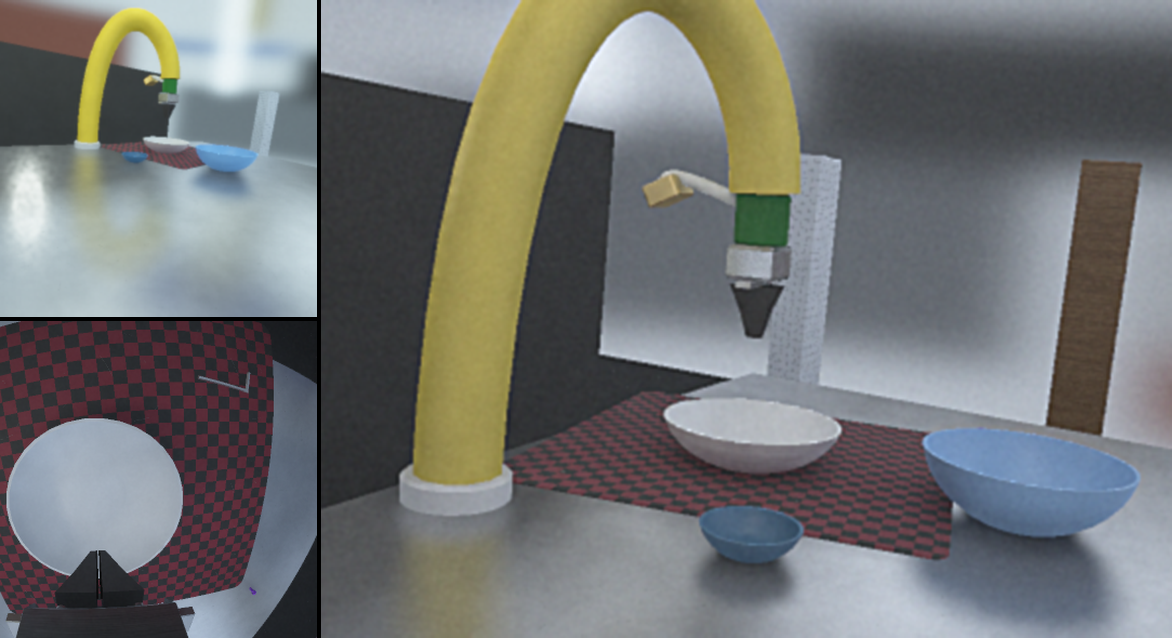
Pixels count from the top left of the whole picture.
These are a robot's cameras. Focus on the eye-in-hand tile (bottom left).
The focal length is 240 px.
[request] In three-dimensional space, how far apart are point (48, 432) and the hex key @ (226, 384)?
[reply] 20.4 centimeters
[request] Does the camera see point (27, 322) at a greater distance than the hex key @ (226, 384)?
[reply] no
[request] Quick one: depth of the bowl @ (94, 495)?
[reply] 26.5 centimeters
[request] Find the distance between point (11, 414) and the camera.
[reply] 21.3 centimeters
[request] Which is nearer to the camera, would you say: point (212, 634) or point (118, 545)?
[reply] point (118, 545)
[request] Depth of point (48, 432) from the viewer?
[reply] 19.1 centimeters
